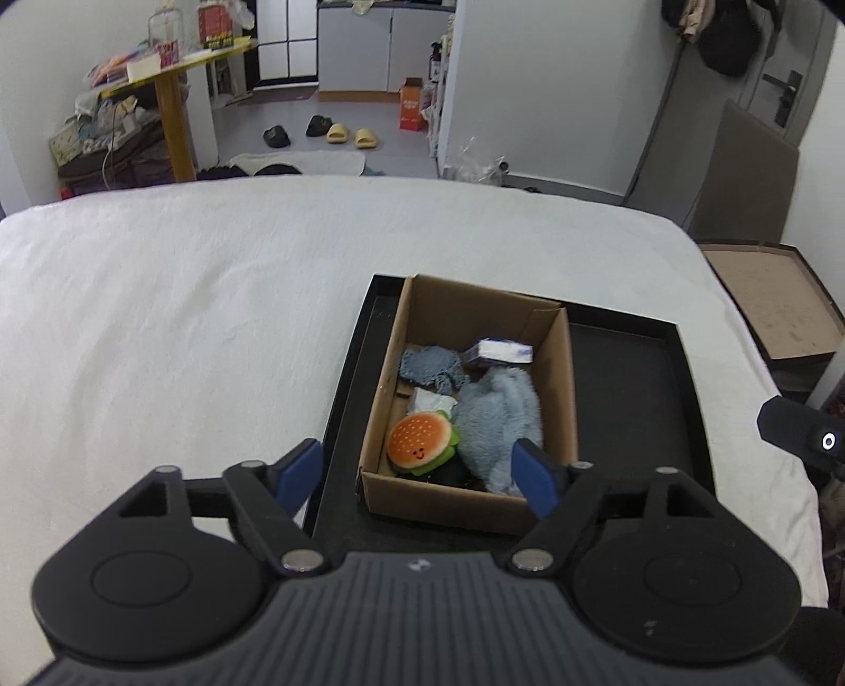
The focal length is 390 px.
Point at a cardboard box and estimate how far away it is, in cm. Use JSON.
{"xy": [412, 120], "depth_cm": 187.5}
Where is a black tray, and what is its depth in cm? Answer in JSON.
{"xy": [640, 422], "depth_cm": 39.1}
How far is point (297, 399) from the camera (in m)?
0.388
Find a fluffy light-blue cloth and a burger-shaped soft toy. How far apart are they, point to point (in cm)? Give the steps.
Fluffy light-blue cloth: pixel (497, 410), depth: about 29.8 cm
Burger-shaped soft toy: pixel (421, 444), depth: about 31.0 cm
Offset across the image: about 6.5 cm
Depth offset = 31.0 - 29.8 = 1.2 cm
Total distance = sqrt(offset across the image^2 + depth offset^2) = sqrt(6.5^2 + 1.2^2) = 6.6 cm
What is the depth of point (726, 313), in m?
0.522
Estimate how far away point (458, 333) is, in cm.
38.8
